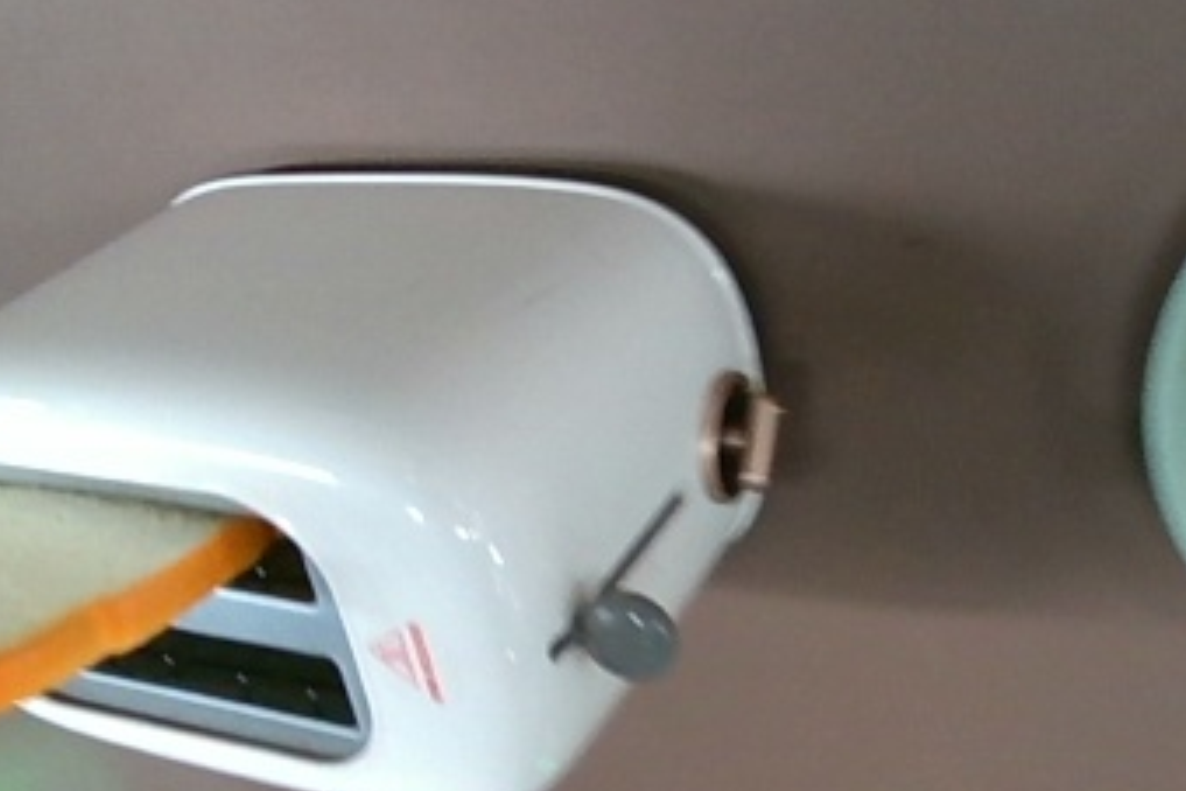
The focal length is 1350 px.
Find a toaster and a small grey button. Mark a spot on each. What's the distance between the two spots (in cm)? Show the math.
Toaster: at (456, 432), depth: about 31.1 cm
Small grey button: at (627, 628), depth: about 32.1 cm
Gap across the image: about 6.0 cm
Depth gap = 32.1 - 31.1 = 1.0 cm
Distance = sqrt(gap across the image^2 + depth gap^2) = sqrt(6.0^2 + 1.0^2) = 6.1 cm
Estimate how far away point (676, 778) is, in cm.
55.7
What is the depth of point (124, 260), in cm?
41.2
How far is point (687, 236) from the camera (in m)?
0.401
